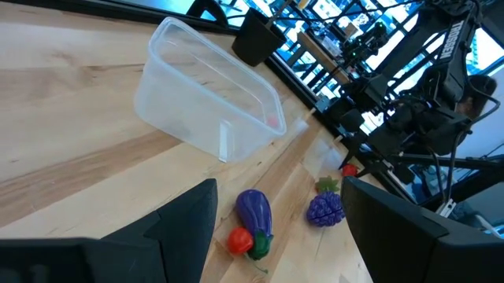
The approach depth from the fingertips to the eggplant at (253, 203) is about 14.4 cm.
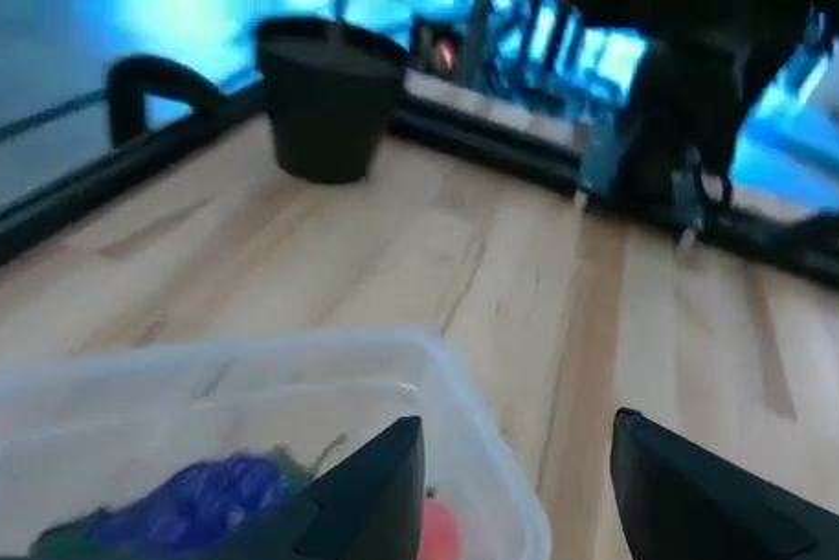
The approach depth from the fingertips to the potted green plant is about 38.3 cm.
